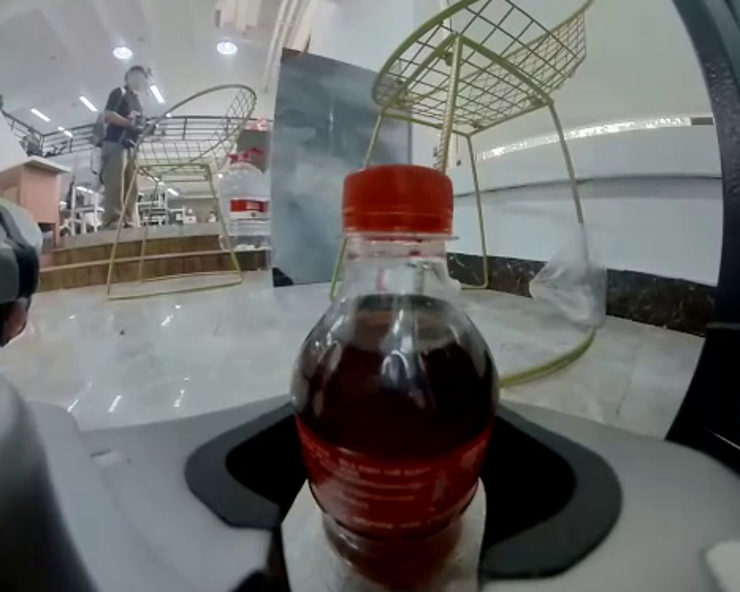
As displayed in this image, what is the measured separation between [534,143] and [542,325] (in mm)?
700

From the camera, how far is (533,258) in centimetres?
51.4

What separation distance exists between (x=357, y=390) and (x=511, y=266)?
2.123ft

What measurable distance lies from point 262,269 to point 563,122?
1426 millimetres

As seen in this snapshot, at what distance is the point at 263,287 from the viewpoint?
2.412ft

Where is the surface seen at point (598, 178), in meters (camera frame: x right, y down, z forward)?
(0.472, -0.242, 0.330)

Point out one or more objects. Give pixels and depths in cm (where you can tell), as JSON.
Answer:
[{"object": "gold wire chair", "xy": [506, 41]}, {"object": "soda bottle", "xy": [395, 409], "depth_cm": 6.1}]

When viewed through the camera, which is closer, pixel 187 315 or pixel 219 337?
pixel 219 337

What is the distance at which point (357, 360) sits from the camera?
0.217ft

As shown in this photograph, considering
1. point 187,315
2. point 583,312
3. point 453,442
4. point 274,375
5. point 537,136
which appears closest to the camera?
point 453,442

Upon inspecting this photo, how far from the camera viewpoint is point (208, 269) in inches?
41.89

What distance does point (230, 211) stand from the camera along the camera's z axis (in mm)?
1049

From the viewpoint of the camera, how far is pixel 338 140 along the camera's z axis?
0.709m

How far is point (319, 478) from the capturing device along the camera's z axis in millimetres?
78

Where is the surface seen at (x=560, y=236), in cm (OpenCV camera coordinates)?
(44.4, -13.5, 44.4)

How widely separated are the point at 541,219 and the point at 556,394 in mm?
475

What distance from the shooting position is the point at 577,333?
306 mm

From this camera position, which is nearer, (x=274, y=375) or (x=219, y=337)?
(x=274, y=375)
